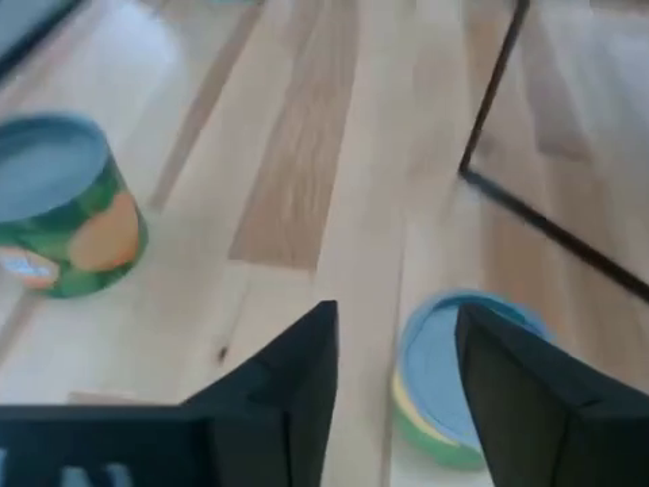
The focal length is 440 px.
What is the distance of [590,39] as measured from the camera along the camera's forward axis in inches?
14.89

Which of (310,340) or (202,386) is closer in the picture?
(310,340)

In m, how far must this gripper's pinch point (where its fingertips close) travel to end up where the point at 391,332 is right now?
0.102

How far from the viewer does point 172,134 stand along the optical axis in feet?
0.954

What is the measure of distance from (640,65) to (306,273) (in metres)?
0.348

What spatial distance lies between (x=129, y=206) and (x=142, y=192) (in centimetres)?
4.5

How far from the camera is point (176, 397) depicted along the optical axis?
0.189m

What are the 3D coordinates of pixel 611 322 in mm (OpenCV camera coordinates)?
(144, 40, 209)

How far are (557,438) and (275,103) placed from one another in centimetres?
29.1

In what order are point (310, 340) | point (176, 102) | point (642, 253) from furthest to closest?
point (176, 102) > point (642, 253) > point (310, 340)

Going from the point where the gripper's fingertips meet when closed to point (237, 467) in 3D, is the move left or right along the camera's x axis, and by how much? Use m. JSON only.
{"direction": "left", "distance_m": 0.026}

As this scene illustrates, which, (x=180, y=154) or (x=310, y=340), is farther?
(x=180, y=154)

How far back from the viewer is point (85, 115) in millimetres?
301

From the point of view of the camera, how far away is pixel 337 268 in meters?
0.229

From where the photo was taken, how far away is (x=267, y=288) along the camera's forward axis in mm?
221

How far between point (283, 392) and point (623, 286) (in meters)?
0.231

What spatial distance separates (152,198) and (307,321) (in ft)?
0.643

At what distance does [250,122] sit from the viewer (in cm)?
30.0

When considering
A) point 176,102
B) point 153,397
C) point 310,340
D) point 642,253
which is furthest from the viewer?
point 176,102

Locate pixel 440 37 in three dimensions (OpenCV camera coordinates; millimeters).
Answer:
(101, -179, 375)

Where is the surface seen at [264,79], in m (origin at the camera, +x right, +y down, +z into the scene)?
(-0.044, -0.122, 0.331)

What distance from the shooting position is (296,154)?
281 mm

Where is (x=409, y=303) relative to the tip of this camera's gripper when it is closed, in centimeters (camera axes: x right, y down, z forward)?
(2.4, 1.0, 10.8)

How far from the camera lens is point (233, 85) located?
0.324 metres

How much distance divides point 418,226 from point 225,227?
0.352ft

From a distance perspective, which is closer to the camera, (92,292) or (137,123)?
(92,292)

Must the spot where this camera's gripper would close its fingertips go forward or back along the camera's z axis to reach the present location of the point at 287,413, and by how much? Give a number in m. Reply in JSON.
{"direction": "back", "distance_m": 0.052}
